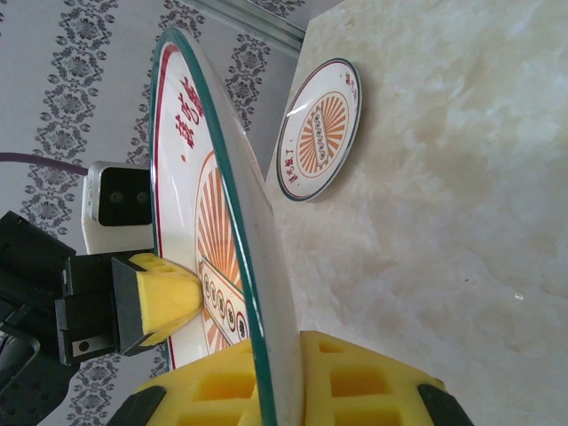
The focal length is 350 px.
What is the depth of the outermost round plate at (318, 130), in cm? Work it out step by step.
Physical size ≈ 20.0 cm
Edge pixels: (292, 199), (345, 60)
Apparent size = √((345 - 292)² + (199 - 60)²) = 149 px
Distance from the camera = focal length × physical size / apparent size = 350 × 20.0 / 149 = 47.0 cm
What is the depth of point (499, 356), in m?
0.238
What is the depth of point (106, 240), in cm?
23.7
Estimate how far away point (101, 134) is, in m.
0.584
